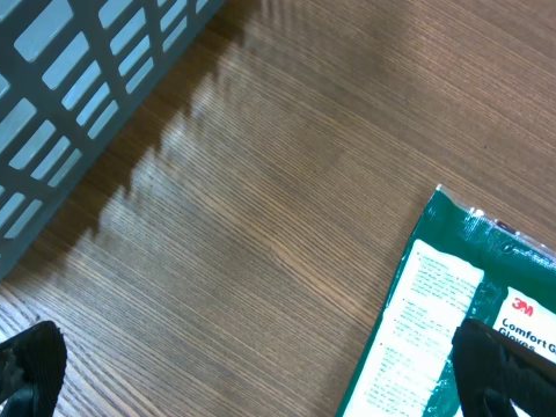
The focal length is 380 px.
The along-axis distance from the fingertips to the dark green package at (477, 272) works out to 14.9 cm.
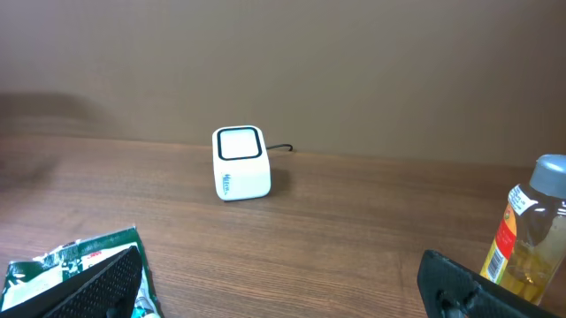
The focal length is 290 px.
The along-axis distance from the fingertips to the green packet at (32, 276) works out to 16.7 cm.
